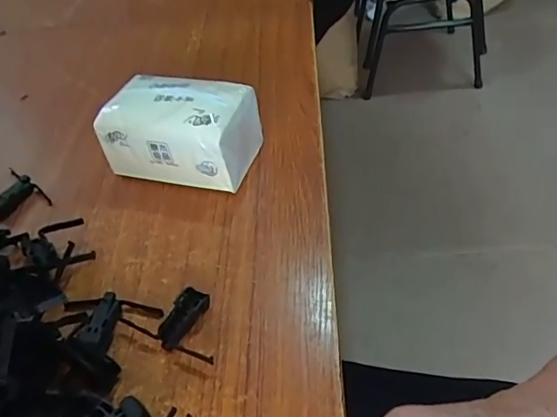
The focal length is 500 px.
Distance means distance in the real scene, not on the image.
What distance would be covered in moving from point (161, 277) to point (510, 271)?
3.005ft

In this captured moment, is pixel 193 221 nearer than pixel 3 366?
No

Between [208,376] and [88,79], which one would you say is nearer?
[208,376]

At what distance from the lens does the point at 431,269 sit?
44.48 inches

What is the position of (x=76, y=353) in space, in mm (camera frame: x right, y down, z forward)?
(-140, 100, 344)

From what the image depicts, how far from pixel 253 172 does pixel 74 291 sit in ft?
0.632

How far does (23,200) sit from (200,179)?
0.186 m

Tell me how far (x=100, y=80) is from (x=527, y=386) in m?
0.589

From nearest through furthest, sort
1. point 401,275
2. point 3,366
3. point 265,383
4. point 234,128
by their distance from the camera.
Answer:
point 3,366 < point 265,383 < point 234,128 < point 401,275

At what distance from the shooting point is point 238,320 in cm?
37.5

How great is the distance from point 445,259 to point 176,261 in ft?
2.755

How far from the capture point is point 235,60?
2.118 ft

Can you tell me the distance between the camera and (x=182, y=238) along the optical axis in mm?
440

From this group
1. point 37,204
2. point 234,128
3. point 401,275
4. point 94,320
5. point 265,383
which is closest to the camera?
point 265,383

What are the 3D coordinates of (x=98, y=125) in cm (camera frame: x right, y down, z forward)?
(-16.6, -7.7, 45.8)

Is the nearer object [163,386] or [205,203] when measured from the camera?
[163,386]

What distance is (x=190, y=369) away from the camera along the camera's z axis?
352 millimetres

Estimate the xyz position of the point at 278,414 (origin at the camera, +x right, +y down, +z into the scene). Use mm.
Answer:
(0, 133, 321)

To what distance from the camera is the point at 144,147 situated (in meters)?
0.459

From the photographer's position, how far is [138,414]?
12.35 inches

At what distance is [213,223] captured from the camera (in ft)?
1.470

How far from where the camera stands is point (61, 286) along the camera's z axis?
42.1 cm

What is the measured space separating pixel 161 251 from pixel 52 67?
1.233ft
